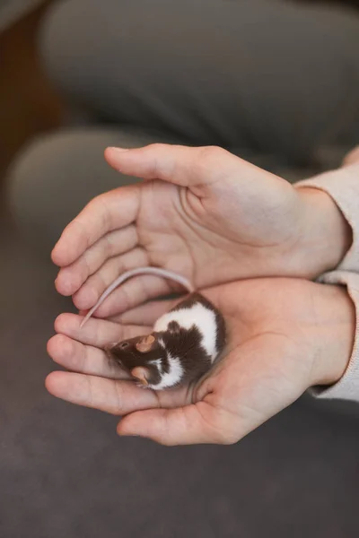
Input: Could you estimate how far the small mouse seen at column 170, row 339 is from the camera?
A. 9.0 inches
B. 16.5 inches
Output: B.
